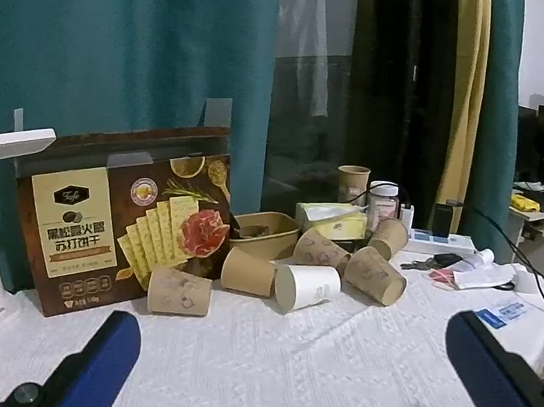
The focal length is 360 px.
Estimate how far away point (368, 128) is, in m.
1.42
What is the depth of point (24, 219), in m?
0.40
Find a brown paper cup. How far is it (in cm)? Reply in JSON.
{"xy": [370, 273], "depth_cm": 57.5}
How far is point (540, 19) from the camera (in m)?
1.67
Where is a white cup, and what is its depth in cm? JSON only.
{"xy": [300, 286], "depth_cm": 52.3}
